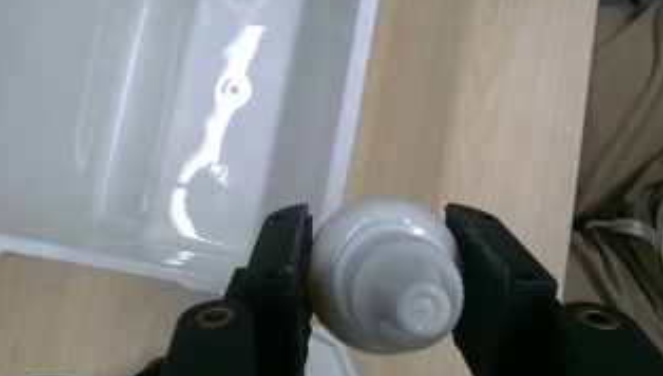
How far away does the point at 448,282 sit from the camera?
77mm

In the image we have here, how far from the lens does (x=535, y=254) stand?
28.7cm

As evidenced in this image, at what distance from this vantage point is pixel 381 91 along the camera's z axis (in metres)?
0.310

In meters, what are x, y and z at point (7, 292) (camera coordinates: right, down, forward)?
(-0.216, 0.070, 0.303)

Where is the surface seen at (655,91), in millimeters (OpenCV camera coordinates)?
(271, -80, 381)

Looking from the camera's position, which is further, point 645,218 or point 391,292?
point 645,218

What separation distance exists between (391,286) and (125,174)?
0.905 ft

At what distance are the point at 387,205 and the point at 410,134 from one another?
21.8cm

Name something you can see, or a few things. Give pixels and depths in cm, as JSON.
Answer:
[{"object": "small white bottle", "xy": [387, 275], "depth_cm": 7.9}]

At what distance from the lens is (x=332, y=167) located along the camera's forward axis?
0.569ft

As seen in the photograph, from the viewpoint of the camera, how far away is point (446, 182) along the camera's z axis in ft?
0.977

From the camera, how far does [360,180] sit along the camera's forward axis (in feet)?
0.989

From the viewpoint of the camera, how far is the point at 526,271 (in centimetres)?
7.5

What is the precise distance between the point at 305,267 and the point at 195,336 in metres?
0.031

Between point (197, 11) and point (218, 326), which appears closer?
point (218, 326)

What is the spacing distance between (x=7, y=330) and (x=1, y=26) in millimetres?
197

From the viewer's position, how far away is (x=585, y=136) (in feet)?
1.293

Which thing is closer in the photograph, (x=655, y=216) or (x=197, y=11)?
(x=197, y=11)
